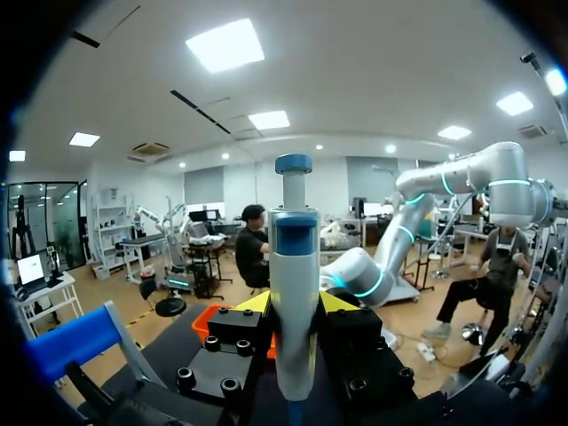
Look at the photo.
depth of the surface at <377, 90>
1.84 metres
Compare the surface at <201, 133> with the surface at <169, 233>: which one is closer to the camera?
The surface at <169, 233>
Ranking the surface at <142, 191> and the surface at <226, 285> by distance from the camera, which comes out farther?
The surface at <142, 191>
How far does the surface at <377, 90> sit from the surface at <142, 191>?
5.69 metres
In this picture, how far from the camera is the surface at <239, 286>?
2.68 metres
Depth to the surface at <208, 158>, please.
4.40 metres
